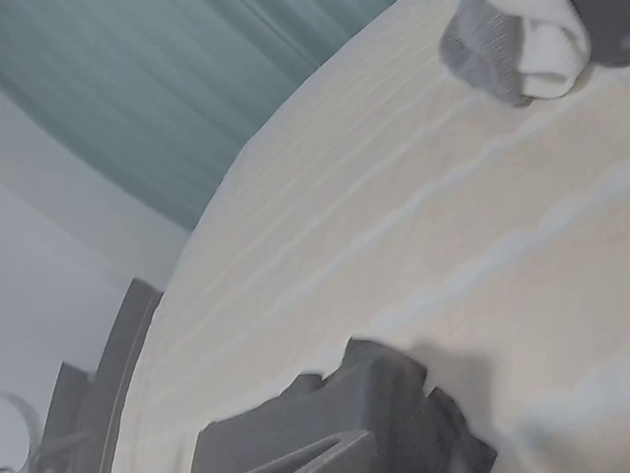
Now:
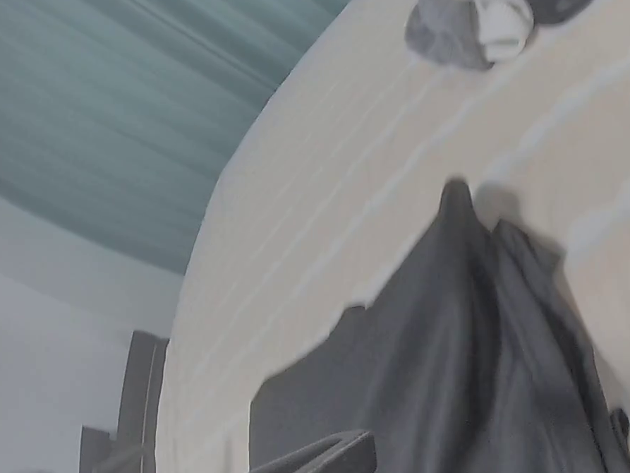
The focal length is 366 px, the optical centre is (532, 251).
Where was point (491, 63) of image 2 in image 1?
[529, 99]
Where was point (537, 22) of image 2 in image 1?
[594, 59]
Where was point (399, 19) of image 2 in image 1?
[441, 23]
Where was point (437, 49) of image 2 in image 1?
[469, 69]
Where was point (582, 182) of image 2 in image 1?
[617, 310]
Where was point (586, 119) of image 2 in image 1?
out of view
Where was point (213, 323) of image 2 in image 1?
[196, 305]
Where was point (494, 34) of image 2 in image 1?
[538, 64]
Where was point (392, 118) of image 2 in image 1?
[406, 139]
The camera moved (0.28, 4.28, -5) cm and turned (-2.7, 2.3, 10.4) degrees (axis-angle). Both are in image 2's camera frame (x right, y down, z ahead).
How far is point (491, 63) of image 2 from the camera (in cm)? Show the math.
Match in image 1: (529, 99)
Lens distortion: too large to triangulate
Estimated depth ≈ 26.2 cm
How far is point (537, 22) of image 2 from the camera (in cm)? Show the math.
Match in image 1: (594, 59)
Lens distortion: too large to triangulate
Estimated depth ≈ 24.4 cm
